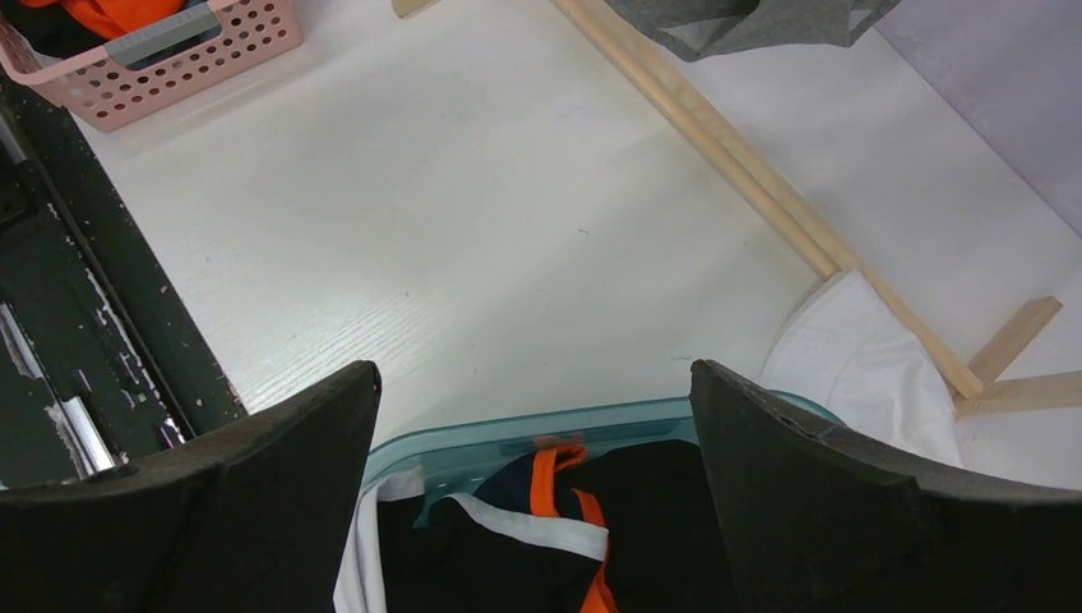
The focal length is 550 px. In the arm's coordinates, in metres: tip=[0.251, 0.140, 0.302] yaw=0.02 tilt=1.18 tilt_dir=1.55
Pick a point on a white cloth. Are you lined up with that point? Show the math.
White cloth: pixel (846, 360)
Going straight down, the gripper lands at: (507, 431)
Gap right in the picture: about 0.271 m
Gap up in the picture: about 0.060 m
Picture right, in the arm's axes = (cos(yaw), sin(yaw)) = (cos(0.02), sin(0.02)) = (1.000, 0.020)
Picture up, in the arm's axes = (-sin(yaw), cos(yaw)) = (-0.020, 1.000)
Move = gap right * picture right + gap up * picture up = 0.271 * (1.000, 0.020) + 0.060 * (-0.020, 1.000) = (0.270, 0.065) m
New position = tip + move = (0.251, 0.140) + (0.270, 0.065) = (0.521, 0.205) m
Distance to move = sqrt(0.270^2 + 0.065^2) = 0.278 m
Lined up (within 0.02 m)? 0.278 >= 0.02, so no
